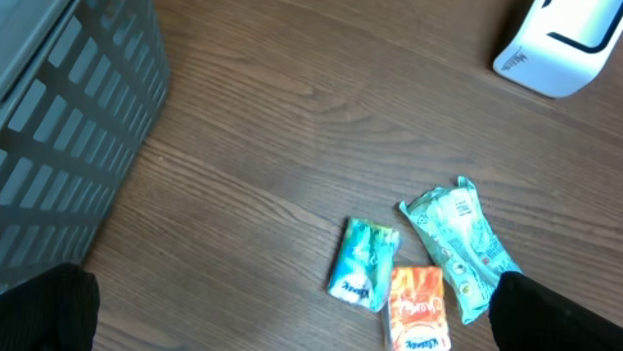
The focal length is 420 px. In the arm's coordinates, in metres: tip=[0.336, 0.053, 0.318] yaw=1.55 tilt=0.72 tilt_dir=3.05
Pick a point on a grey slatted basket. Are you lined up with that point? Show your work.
Grey slatted basket: pixel (25, 68)
Where the gripper would land if lowered straight down: (266, 262)
Gap right in the image ≈ -0.101 m
Gap up in the image ≈ 0.077 m
Image right, in the arm's axes = (cos(yaw), sin(yaw)) = (cos(1.55), sin(1.55)) = (0.021, 1.000)
Image up, in the arm's axes = (-sin(yaw), cos(yaw)) = (-1.000, 0.021)
Move = gap right * image right + gap up * image up = -0.101 * (0.021, 1.000) + 0.077 * (-1.000, 0.021) = (-0.079, -0.099) m
Target = tip + move = (0.336, 0.053) + (-0.079, -0.099) = (0.257, -0.046) m
Length of the move = sqrt((-0.079)^2 + (-0.099)^2) = 0.127 m
Lined up (within 0.02 m)? 0.127 >= 0.02, so no
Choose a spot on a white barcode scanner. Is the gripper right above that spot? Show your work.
White barcode scanner: pixel (555, 53)
Where the gripper would land if lowered straight down: (266, 262)
Gap right in the image ≈ 0.279 m
Gap up in the image ≈ 0.202 m
Image right, in the arm's axes = (cos(yaw), sin(yaw)) = (cos(1.55), sin(1.55)) = (0.021, 1.000)
Image up, in the arm's axes = (-sin(yaw), cos(yaw)) = (-1.000, 0.021)
Move = gap right * image right + gap up * image up = 0.279 * (0.021, 1.000) + 0.202 * (-1.000, 0.021) = (-0.196, 0.283) m
Target = tip + move = (0.336, 0.053) + (-0.196, 0.283) = (0.140, 0.336) m
Length of the move = sqrt((-0.196)^2 + 0.283^2) = 0.344 m
Lined up (within 0.02 m)? 0.344 >= 0.02, so no
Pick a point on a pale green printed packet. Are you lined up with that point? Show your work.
Pale green printed packet: pixel (445, 214)
Where the gripper would land if lowered straight down: (266, 262)
Gap right in the image ≈ 0.172 m
Gap up in the image ≈ 0.048 m
Image right, in the arm's axes = (cos(yaw), sin(yaw)) = (cos(1.55), sin(1.55)) = (0.021, 1.000)
Image up, in the arm's axes = (-sin(yaw), cos(yaw)) = (-1.000, 0.021)
Move = gap right * image right + gap up * image up = 0.172 * (0.021, 1.000) + 0.048 * (-1.000, 0.021) = (-0.044, 0.173) m
Target = tip + move = (0.336, 0.053) + (-0.044, 0.173) = (0.292, 0.226) m
Length of the move = sqrt((-0.044)^2 + 0.173^2) = 0.179 m
Lined up (within 0.02 m)? 0.179 >= 0.02, so no
